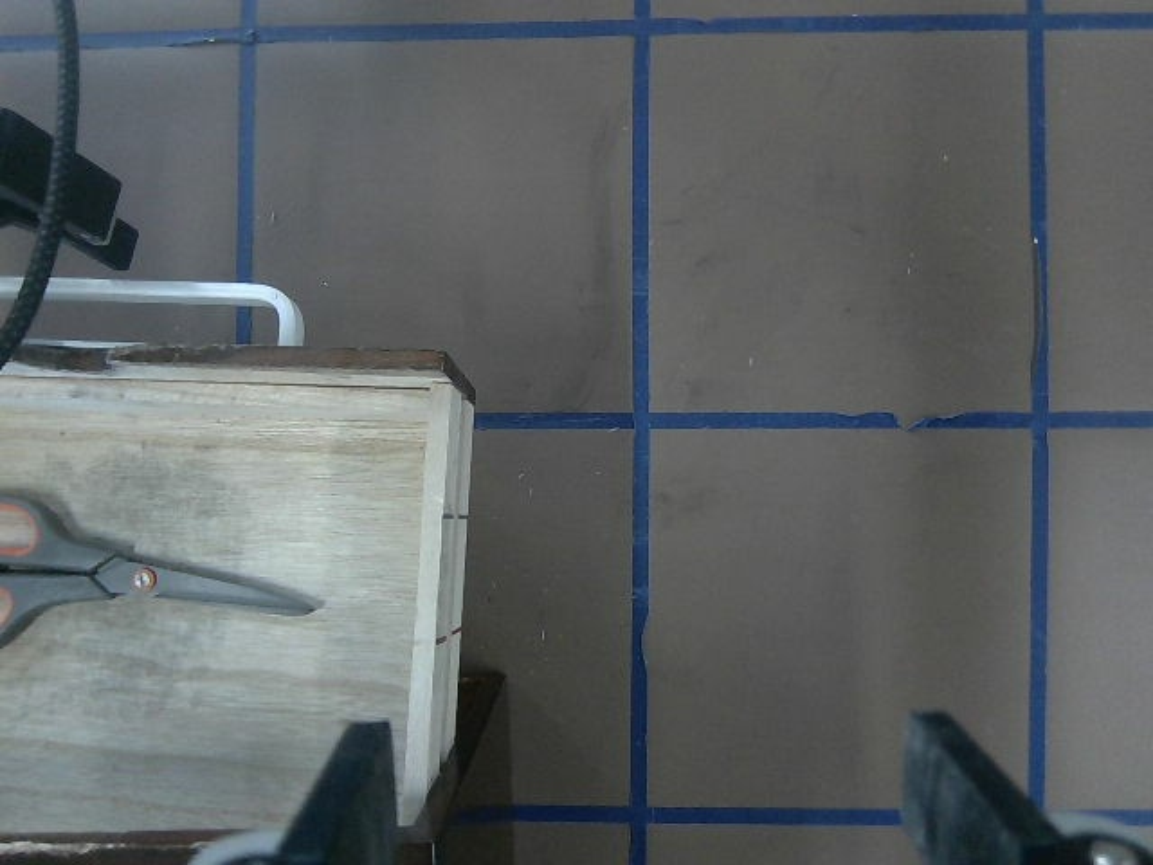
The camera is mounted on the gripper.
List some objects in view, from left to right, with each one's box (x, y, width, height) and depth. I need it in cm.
1. gray scissors: [0, 496, 317, 151]; 38.9 cm
2. wooden box: [0, 348, 472, 486]; 39.8 cm

